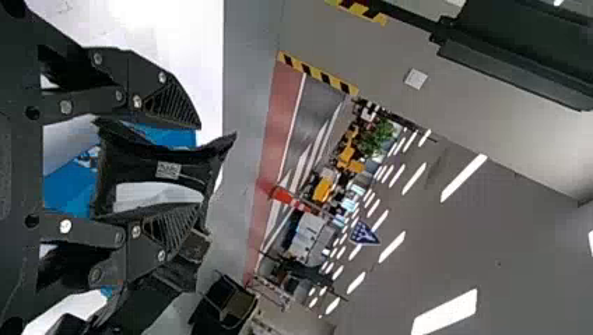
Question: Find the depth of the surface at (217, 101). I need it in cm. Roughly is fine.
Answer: Around 66 centimetres.

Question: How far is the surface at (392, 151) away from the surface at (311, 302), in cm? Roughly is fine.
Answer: Around 562 centimetres.

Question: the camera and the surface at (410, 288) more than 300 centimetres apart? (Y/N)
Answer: Y.

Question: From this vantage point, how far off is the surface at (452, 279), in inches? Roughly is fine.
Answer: Around 136 inches.

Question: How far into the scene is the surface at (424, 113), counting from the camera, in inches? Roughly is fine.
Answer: Around 93 inches.

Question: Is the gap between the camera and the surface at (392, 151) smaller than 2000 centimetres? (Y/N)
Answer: Y.

